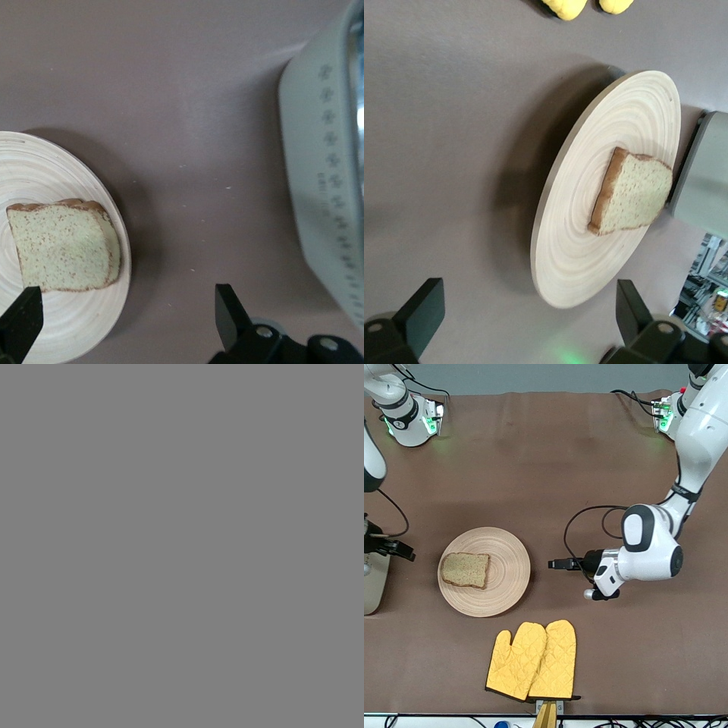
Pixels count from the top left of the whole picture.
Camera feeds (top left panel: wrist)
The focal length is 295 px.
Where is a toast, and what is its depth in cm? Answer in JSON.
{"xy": [63, 243], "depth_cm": 35.1}
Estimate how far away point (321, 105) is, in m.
0.178
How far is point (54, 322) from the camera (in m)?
0.388
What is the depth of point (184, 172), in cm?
34.5
